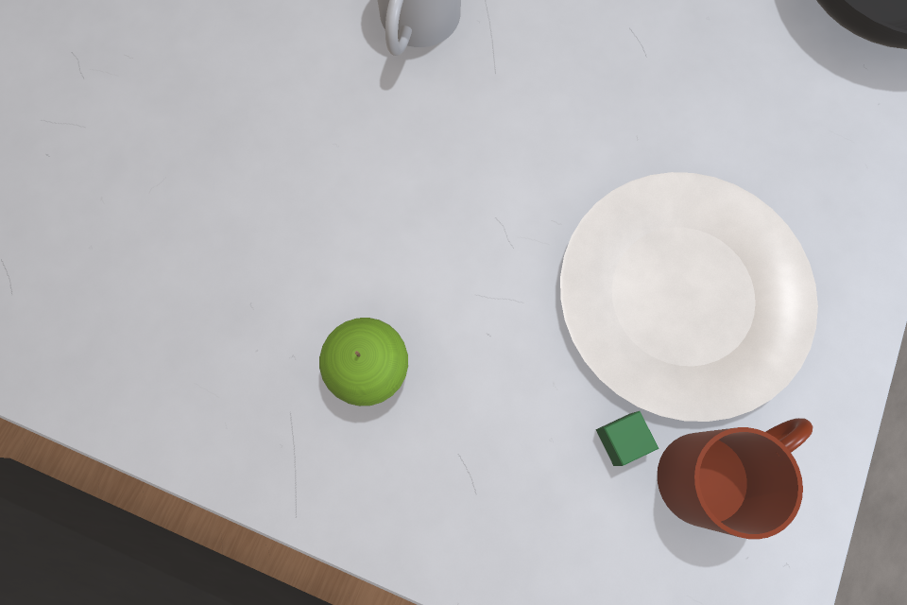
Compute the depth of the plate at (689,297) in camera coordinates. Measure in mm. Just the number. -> 521
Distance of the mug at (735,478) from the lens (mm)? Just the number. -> 489
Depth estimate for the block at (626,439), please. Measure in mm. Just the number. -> 471
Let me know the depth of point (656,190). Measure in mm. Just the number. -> 532
